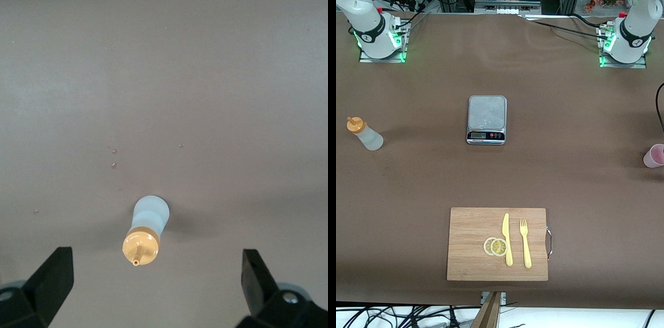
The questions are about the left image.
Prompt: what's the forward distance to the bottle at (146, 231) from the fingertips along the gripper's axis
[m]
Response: 0.244 metres

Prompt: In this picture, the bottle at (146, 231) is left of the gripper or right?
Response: Left

